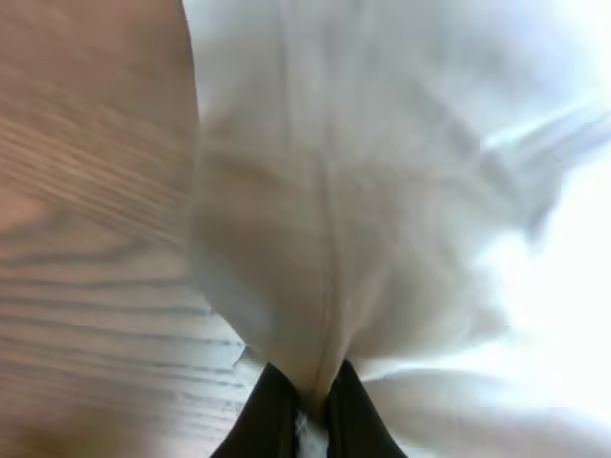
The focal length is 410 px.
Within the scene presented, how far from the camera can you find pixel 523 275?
0.154 meters

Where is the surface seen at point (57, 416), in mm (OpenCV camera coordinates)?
(-110, 83, 185)

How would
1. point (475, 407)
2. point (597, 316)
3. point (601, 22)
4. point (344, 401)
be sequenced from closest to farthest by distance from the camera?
point (344, 401), point (601, 22), point (597, 316), point (475, 407)

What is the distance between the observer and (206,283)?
0.516ft

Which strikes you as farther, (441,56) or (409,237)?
(409,237)

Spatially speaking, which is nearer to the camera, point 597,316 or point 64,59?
point 64,59

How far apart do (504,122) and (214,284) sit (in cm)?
11.7

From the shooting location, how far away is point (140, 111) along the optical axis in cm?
13.8

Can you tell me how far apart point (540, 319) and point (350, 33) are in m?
0.130

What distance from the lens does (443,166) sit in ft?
0.459

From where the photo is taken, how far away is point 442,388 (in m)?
0.179

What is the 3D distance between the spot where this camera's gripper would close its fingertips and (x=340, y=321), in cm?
6.1

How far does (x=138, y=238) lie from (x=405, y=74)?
0.109 m

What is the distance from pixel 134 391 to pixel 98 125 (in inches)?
4.39

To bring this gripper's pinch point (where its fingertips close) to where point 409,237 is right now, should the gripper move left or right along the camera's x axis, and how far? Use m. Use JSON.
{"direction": "right", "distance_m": 0.035}

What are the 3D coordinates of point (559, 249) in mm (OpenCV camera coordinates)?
(94, 8, 149)

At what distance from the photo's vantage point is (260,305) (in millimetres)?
154

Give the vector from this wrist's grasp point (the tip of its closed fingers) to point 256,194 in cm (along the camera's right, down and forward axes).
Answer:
(-1.9, -4.6, 4.6)

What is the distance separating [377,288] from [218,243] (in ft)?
0.197

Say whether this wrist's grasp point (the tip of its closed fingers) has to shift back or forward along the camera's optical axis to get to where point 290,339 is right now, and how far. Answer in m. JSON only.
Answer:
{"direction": "forward", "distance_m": 0.061}

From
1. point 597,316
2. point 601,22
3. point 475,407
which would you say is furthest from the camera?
point 475,407

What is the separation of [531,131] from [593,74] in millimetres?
25

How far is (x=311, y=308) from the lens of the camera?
5.99 inches

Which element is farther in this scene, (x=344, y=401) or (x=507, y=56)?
(x=507, y=56)

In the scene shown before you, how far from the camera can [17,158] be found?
0.474 ft

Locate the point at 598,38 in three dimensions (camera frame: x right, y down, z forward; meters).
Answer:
(0.091, -0.059, 0.125)

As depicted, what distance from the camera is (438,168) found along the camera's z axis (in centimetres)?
14.0
